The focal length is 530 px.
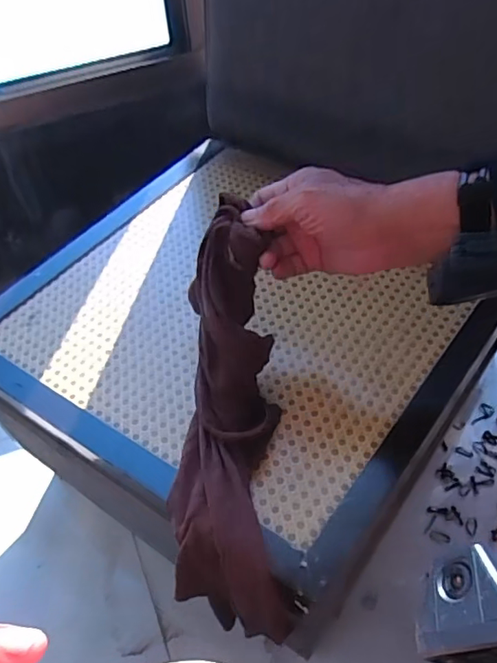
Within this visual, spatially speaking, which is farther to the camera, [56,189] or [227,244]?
[56,189]

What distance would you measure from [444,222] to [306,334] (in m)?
0.19

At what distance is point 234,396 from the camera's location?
46.2 centimetres

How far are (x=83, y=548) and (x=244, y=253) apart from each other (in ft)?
1.60

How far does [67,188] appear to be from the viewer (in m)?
1.05

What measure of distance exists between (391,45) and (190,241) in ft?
0.97

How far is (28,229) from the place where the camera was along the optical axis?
43.34 inches

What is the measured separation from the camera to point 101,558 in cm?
68.1

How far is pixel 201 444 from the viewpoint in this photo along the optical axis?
446 mm

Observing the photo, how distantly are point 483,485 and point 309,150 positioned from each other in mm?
522

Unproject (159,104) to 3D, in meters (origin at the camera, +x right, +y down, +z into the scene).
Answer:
(-0.158, -0.384, 1.006)

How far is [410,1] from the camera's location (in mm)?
590

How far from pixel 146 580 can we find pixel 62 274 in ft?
1.36

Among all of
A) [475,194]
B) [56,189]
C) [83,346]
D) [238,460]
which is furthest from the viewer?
[56,189]

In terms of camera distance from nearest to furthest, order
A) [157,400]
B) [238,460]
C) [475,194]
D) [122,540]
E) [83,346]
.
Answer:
[475,194] → [238,460] → [157,400] → [83,346] → [122,540]

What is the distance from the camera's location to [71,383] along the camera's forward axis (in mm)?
540

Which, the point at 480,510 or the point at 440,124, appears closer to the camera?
the point at 440,124

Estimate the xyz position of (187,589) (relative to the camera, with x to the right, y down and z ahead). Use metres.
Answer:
(-0.055, 0.233, 0.439)

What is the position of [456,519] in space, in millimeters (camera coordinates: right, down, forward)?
(290, 264, 708)

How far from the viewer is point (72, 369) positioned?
55.5 cm

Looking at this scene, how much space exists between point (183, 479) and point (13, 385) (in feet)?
0.76

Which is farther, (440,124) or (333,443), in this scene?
(440,124)

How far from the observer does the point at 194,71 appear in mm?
998
